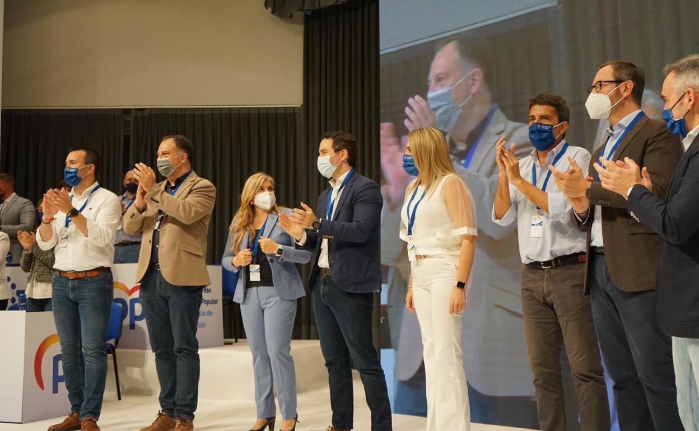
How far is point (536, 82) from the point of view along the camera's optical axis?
4184mm

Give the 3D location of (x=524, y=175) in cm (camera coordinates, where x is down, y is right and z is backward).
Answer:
(-18, 79, -311)

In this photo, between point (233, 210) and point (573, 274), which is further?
point (233, 210)

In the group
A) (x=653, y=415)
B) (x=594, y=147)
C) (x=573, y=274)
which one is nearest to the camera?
(x=653, y=415)

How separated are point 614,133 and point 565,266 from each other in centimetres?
58

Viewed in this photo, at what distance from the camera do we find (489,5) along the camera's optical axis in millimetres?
4453

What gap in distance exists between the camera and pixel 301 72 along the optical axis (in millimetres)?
8594

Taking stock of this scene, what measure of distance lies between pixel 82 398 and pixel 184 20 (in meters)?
5.80

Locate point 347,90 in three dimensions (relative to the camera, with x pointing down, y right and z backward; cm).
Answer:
(-149, -2, -819)

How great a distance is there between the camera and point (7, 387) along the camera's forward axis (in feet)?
15.2

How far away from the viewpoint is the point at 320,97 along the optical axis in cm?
838

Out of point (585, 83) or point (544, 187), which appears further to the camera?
point (585, 83)

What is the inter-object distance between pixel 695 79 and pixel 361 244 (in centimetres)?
181

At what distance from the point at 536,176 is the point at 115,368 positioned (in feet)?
13.0

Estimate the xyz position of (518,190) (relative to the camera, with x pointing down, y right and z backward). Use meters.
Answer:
(-0.11, 0.71, -2.88)

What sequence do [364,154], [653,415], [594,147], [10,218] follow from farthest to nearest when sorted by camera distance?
[364,154] > [10,218] > [594,147] > [653,415]

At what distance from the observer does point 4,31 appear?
8.83m

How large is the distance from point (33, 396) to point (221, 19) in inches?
217

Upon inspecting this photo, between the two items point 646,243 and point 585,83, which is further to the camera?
point 585,83

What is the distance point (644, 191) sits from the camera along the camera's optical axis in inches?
82.8

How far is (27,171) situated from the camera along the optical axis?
28.7ft

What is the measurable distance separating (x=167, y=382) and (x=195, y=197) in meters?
1.06

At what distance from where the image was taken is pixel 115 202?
413 centimetres
